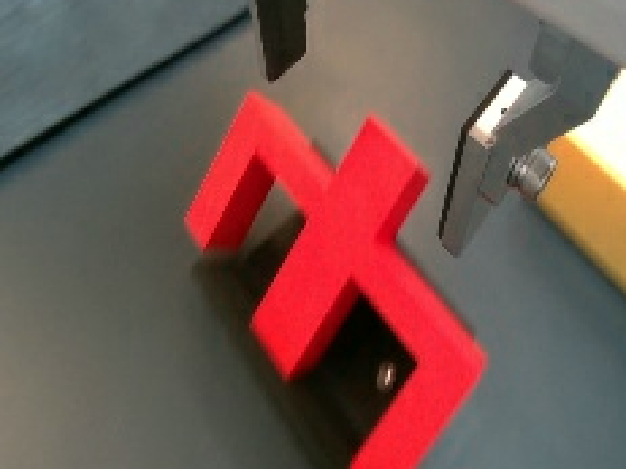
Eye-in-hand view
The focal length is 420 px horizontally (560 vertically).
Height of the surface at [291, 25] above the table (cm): 12.8
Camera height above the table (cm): 23.7
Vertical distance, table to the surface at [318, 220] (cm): 6.5
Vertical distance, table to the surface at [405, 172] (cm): 9.1
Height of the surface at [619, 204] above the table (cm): 4.3
